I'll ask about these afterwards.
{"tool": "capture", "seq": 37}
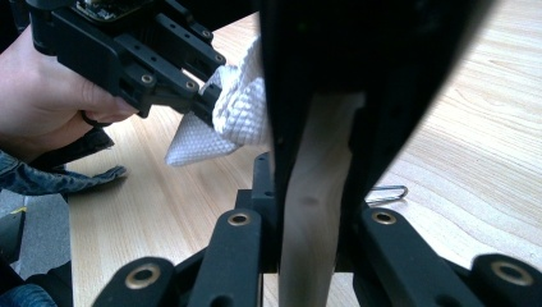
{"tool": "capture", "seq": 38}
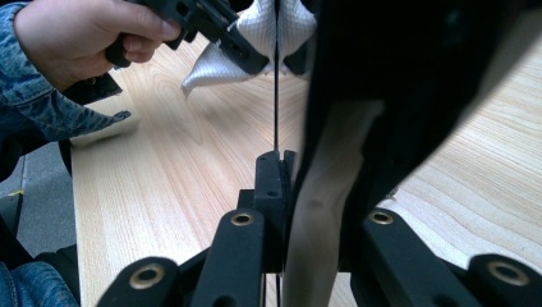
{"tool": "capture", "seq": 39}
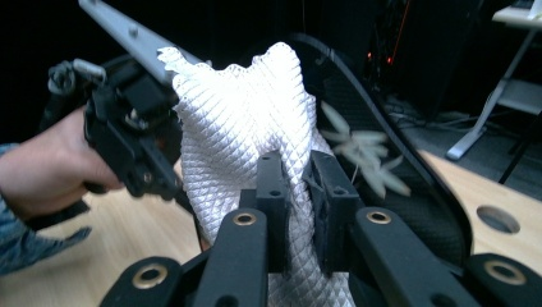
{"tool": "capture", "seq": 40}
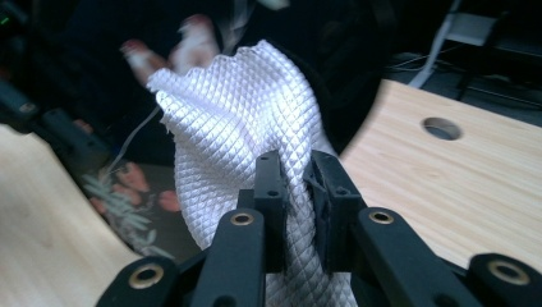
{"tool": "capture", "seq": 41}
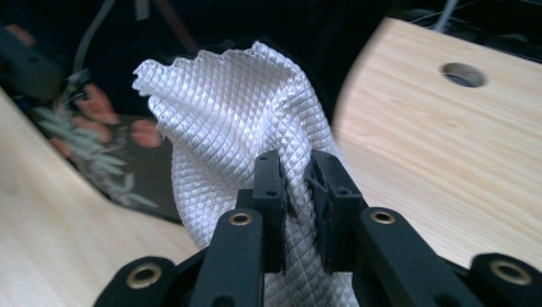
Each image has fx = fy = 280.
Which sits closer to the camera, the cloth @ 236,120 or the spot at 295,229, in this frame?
spot at 295,229
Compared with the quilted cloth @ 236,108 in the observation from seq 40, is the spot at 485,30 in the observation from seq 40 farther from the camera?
Yes
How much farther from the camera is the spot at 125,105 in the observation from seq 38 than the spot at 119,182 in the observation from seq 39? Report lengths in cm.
13.6
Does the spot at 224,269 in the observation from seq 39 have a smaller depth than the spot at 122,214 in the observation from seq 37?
Yes
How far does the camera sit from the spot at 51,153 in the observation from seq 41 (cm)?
23.4
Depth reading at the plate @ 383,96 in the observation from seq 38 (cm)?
4.3
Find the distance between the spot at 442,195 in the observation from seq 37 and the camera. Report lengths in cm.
18.5
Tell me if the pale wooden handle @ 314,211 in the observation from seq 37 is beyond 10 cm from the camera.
No
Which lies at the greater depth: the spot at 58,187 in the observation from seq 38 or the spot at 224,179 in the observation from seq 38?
spot at 58,187 in the observation from seq 38
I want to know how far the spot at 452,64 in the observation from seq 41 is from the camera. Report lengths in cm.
33.5
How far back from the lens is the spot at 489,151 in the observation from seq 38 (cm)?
20.7
